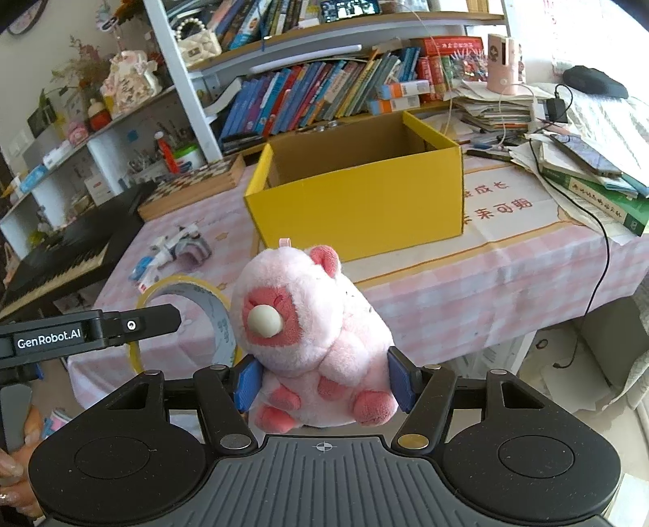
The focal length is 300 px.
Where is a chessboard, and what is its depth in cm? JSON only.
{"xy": [219, 176], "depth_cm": 64.6}
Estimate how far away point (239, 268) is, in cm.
41.6
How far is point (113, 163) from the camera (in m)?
0.811
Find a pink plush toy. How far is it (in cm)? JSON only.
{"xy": [321, 343], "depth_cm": 11.1}
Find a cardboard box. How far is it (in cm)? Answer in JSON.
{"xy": [375, 185], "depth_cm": 30.0}
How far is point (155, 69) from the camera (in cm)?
58.4
